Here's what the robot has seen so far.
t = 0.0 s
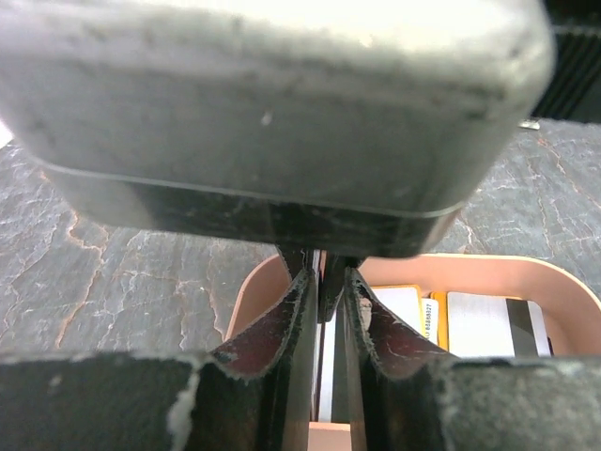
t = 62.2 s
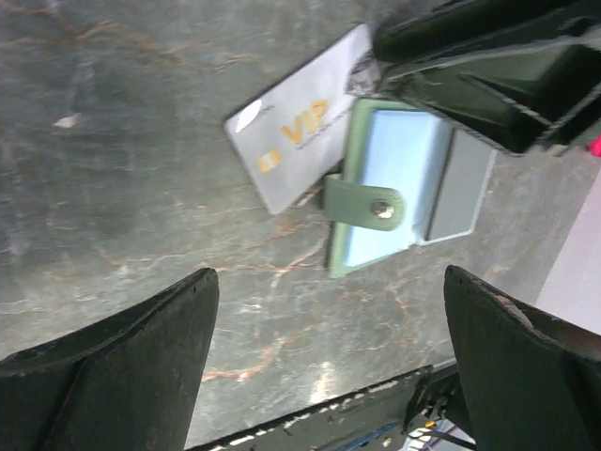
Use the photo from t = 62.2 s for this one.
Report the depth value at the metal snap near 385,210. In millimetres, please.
approx. 192mm

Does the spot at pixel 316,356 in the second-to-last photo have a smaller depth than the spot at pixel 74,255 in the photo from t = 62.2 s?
no

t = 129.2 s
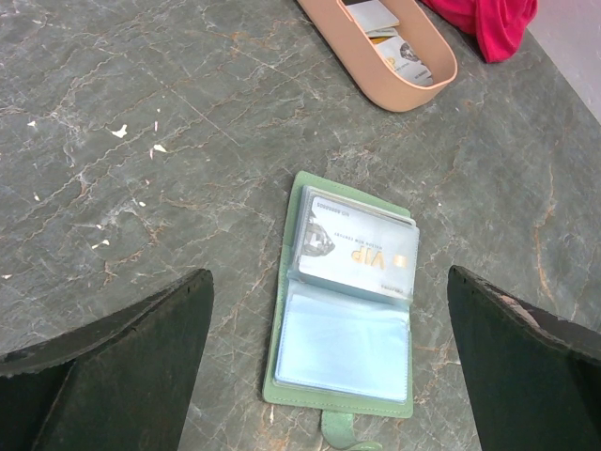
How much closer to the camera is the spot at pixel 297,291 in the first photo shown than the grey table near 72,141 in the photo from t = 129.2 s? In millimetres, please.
140mm

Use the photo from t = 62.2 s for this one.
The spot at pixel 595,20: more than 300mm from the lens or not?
no

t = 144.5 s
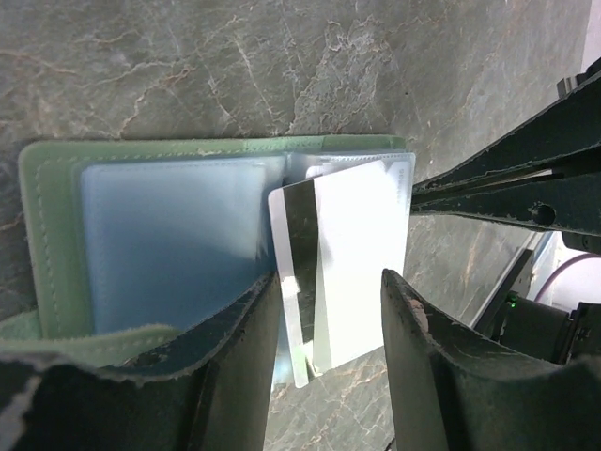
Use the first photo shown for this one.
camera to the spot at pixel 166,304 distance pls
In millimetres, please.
approx. 273mm

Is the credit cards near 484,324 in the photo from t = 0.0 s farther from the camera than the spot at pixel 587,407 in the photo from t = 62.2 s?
yes

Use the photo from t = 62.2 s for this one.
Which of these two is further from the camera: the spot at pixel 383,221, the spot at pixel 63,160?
the spot at pixel 383,221

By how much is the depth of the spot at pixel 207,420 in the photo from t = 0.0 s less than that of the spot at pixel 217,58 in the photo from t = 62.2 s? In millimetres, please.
120mm

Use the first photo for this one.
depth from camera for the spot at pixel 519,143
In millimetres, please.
approx. 373mm

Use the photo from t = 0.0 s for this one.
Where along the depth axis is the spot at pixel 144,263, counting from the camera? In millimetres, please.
approx. 300mm

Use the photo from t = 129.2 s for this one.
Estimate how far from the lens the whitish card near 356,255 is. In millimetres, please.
approx. 282mm

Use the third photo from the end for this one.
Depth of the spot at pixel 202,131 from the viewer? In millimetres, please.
approx. 161mm

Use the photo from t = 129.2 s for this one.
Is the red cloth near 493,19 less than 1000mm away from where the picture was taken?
yes

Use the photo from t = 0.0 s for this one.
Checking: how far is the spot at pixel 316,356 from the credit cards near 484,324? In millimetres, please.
approx. 99mm

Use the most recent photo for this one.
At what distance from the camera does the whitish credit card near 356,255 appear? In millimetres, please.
approx. 172mm

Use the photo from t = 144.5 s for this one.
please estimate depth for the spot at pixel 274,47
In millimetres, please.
approx. 138mm

